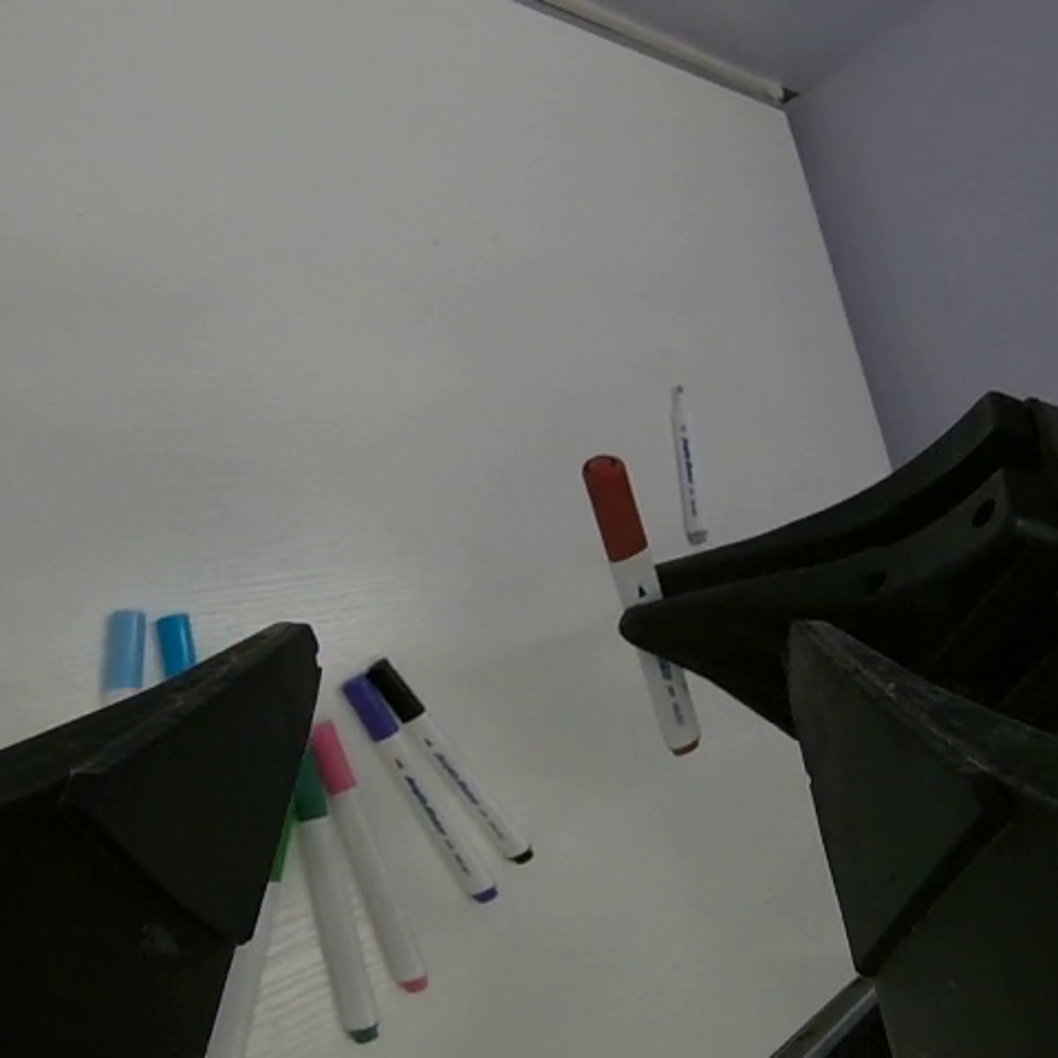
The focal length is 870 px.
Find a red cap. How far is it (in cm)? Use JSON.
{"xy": [605, 472], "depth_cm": 23.4}
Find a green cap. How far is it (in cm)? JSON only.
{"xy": [309, 814], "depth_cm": 35.3}
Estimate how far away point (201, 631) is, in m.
0.348
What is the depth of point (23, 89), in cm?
35.4
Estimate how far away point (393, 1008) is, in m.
0.361
